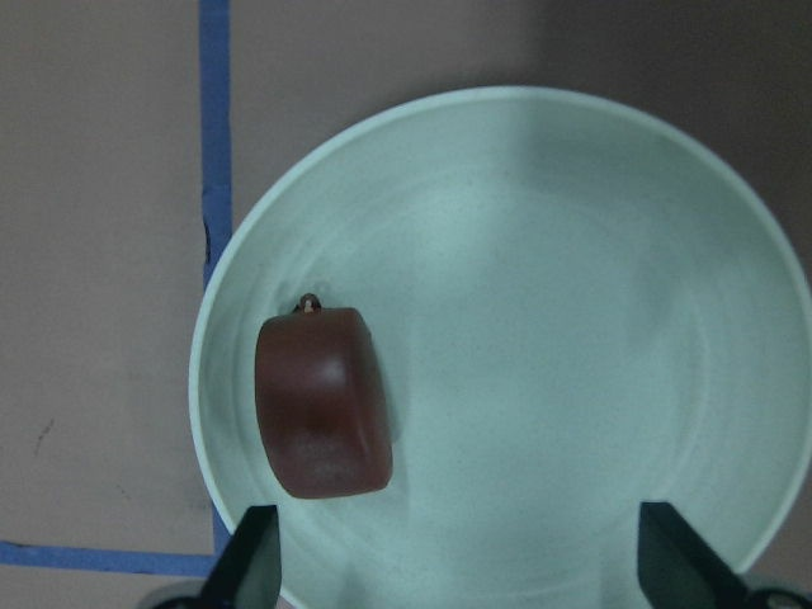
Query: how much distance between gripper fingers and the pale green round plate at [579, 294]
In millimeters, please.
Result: 86 mm, roughly.
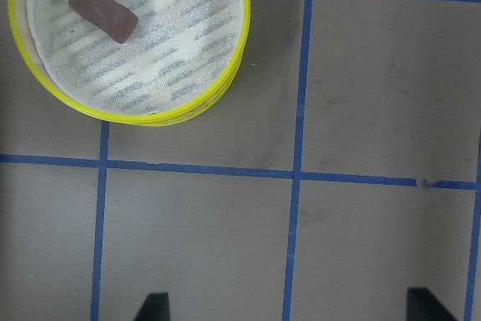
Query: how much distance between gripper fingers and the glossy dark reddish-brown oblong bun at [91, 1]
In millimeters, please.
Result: 333 mm, roughly.
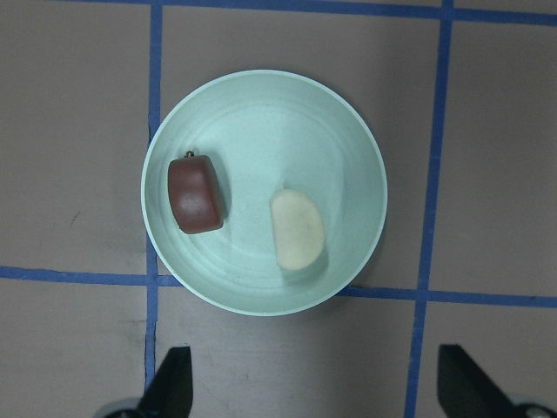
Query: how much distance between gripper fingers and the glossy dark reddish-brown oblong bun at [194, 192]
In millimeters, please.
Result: 185 mm, roughly.
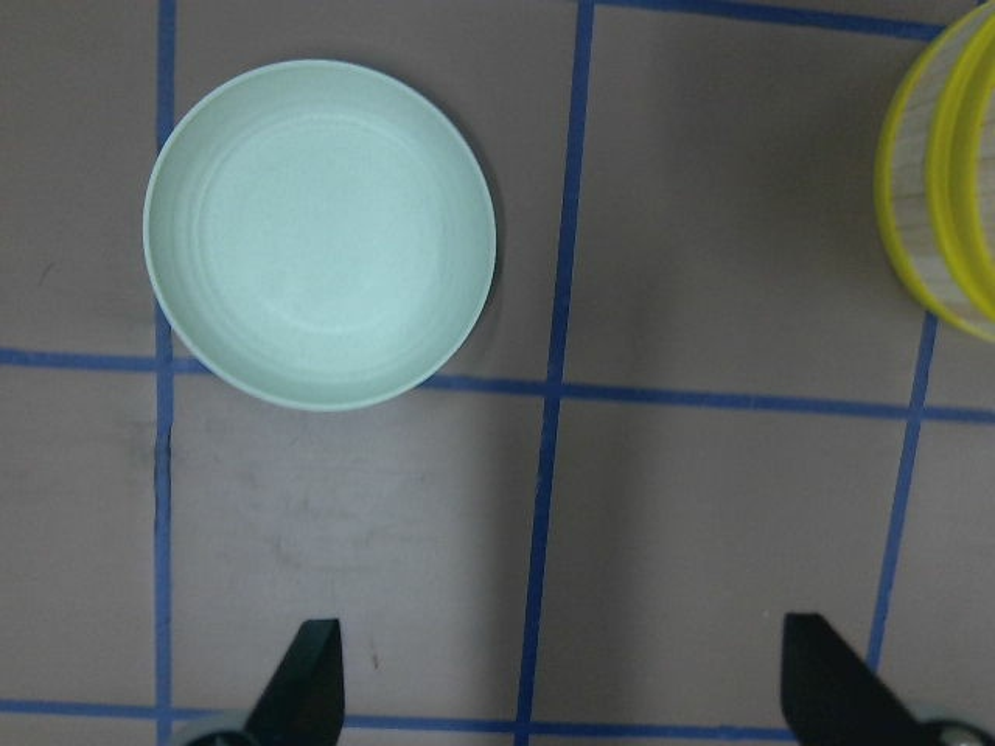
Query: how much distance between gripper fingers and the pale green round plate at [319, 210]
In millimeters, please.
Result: 338 mm, roughly.
